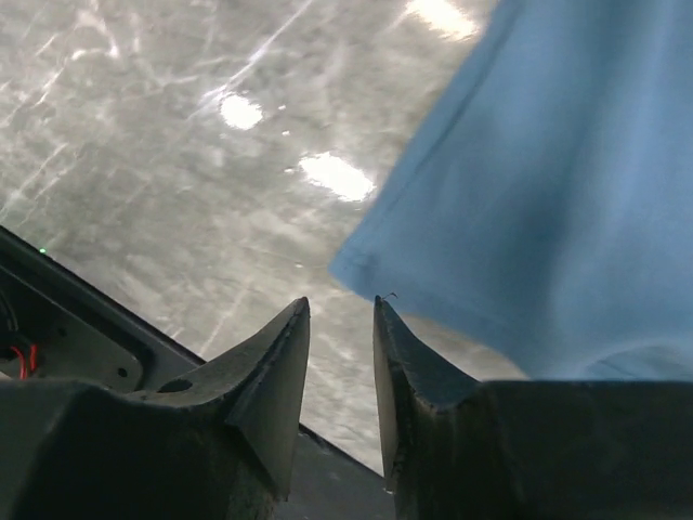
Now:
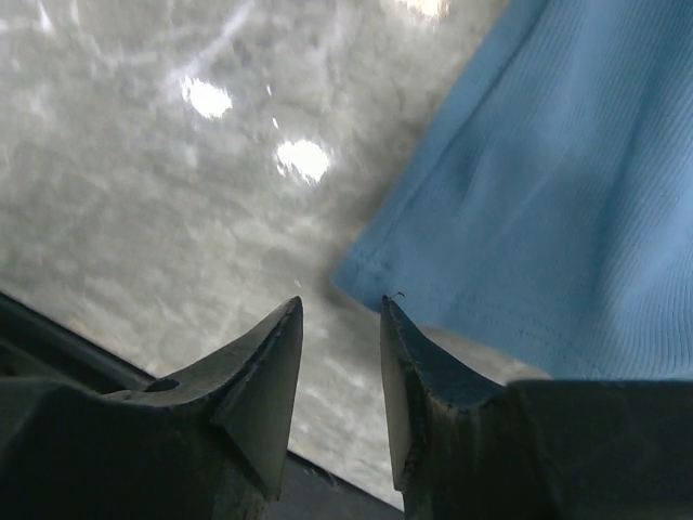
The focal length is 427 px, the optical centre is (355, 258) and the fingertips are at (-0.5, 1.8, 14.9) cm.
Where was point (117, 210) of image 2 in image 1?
[157, 200]
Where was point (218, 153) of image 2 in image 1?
[239, 156]
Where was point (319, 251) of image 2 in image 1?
[318, 239]
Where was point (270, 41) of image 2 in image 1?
[284, 69]
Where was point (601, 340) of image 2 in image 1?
[548, 326]
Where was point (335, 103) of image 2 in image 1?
[333, 119]
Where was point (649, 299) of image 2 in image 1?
[586, 290]
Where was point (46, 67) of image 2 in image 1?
[111, 85]
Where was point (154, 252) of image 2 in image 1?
[183, 235]
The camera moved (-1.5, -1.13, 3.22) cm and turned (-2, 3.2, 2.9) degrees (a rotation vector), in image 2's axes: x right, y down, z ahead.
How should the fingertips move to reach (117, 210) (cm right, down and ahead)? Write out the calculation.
Same point in image 1: (157, 200)
Lens distortion: small
With the camera's turn undone = (157, 200) rotated by (2, -3.2, -2.9) degrees = (123, 194)
Parallax in y = 194 - 210 = -16 px
Pixels from centre = 194 - 258 = -64 px
Depth = (focal length * move down - pixels from centre * move ahead) / parallax = (427 * (-1.13) - (-64) * 3.22) / (-16) = (-482.51 - (-206.08)) / (-16) = -276.43 / (-16) = 17.3 cm
Right of the camera = (x - centre x) * depth / focal length = (117 - 355) * 17.3 / 427 = -9.6 cm
Down from the camera = (y - centre y) * depth / focal length = (210 - 258) * 17.3 / 427 = -1.9 cm
From the fingertips = (right, down, depth) - fingertips = (-9.6, -1.9, 17.3) - (-0.5, 1.8, 14.9) = (-9.1, -3.7, 2.4) cm
If I closed now, would that point be between the fingertips? no
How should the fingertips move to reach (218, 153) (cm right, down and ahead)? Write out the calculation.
Same point in image 1: (239, 156)
Lens distortion: small, but the point shifts too little to triangulate reliably
Depth ~ 15.4 cm
Right of the camera = (x - centre x) * depth / focal length = (218 - 355) * 15.4 / 427 = -4.9 cm
Down from the camera = (y - centre y) * depth / focal length = (153 - 258) * 15.4 / 427 = -3.8 cm
From the fingertips = (right, down, depth) - fingertips = (-4.9, -3.8, 15.4) - (-0.5, 1.8, 14.9) = (-4.4, -5.6, 0.5) cm
If I closed now, would that point be between the fingertips? no
